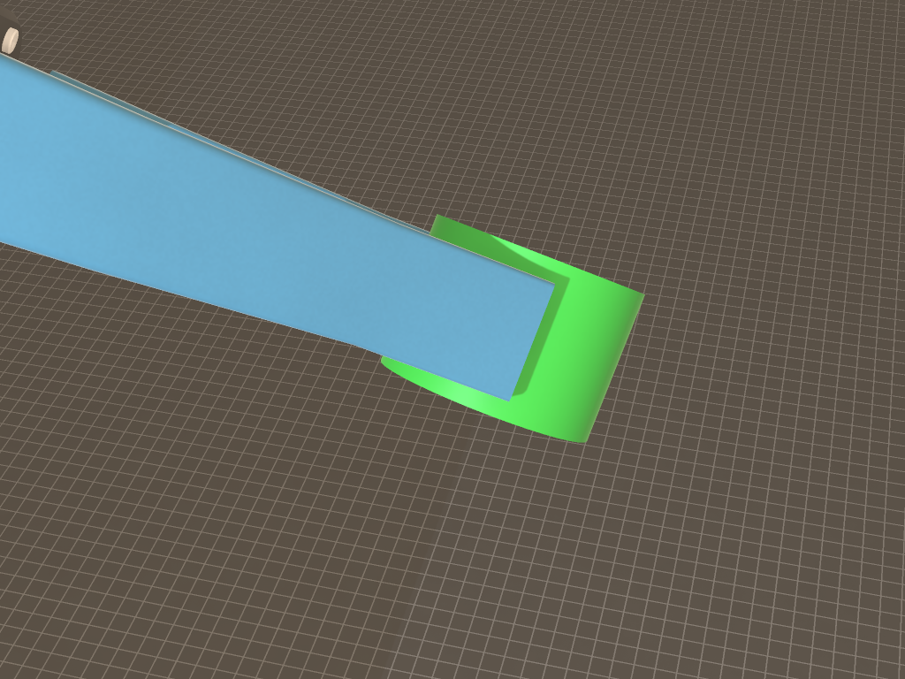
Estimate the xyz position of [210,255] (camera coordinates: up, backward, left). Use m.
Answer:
(0.014, -0.237, 0.039)

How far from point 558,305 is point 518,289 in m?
0.01

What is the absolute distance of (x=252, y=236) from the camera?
0.786ft

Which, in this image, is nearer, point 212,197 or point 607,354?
point 212,197

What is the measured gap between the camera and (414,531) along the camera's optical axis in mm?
1490

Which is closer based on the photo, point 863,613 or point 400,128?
point 863,613

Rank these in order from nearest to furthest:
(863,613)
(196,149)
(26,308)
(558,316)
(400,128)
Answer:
(196,149) → (558,316) → (863,613) → (26,308) → (400,128)

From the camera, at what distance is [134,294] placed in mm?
1797

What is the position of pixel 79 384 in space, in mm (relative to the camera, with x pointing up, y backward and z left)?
(-51, -1672, 422)

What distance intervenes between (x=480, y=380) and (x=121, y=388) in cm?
145.9

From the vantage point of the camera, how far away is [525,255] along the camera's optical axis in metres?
0.26

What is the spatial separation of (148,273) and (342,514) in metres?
1.29

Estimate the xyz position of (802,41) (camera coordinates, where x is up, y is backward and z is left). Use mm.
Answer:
(454, -2250, -532)

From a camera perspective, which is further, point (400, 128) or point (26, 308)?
point (400, 128)

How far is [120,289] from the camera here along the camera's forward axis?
1805mm

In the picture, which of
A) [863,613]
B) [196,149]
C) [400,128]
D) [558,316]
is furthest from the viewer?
[400,128]

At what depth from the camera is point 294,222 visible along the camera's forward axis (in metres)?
0.24

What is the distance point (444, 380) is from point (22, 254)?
1692 mm

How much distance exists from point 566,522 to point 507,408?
49.18 inches

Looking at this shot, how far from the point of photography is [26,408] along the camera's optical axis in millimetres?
1643

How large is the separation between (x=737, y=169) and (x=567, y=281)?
1773 mm

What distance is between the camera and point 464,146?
204.0 centimetres

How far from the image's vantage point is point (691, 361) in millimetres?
1684
